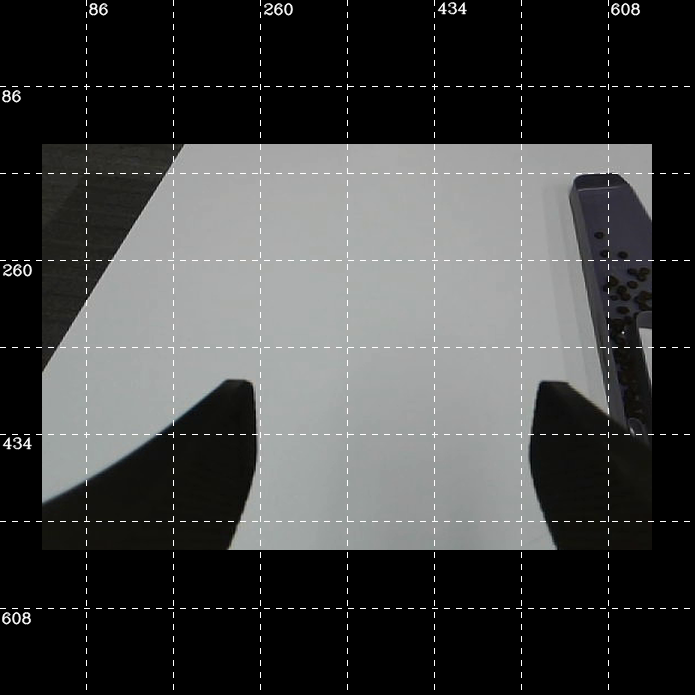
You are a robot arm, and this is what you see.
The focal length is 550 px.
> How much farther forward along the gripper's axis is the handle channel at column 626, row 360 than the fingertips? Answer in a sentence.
Measured along the approach axis, the fingertips are short of the handle channel at column 626, row 360 by 10.8 inches.
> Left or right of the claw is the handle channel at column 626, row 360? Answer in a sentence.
Relative to the end effector, the handle channel at column 626, row 360 falls on the right.
